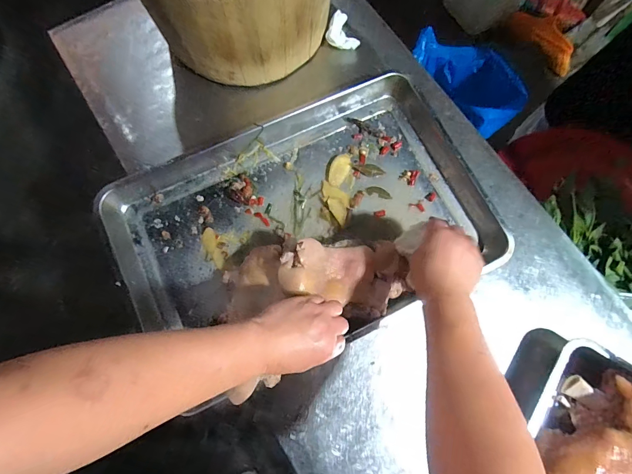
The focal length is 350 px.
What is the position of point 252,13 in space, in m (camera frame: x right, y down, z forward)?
(-0.091, -0.322, 0.499)

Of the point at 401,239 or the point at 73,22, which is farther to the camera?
the point at 73,22

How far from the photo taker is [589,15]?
1538 mm

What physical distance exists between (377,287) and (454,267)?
0.468ft

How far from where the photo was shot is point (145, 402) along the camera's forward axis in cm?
28.1

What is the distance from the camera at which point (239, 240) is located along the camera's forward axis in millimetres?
594

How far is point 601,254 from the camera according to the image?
729 mm

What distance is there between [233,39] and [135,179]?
0.279 metres

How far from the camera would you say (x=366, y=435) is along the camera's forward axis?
0.529 metres

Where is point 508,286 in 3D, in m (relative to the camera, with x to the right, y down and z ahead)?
(0.325, 0.084, 0.584)

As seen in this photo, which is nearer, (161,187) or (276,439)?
(276,439)

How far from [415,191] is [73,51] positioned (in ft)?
2.325

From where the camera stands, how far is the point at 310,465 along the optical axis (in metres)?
0.515

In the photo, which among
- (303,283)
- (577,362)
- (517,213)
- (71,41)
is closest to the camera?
(303,283)

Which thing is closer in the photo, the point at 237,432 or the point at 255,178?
the point at 237,432

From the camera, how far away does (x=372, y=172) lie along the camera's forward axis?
63.0cm

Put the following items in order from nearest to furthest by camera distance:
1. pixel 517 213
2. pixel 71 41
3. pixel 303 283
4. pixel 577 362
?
1. pixel 303 283
2. pixel 577 362
3. pixel 517 213
4. pixel 71 41

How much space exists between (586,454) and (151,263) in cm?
67.9

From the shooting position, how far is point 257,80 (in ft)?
2.137

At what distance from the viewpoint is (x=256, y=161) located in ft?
2.064

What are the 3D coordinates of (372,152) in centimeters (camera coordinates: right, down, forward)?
(10.3, -15.5, 63.6)

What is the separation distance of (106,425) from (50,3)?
752 mm

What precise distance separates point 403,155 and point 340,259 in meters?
0.253
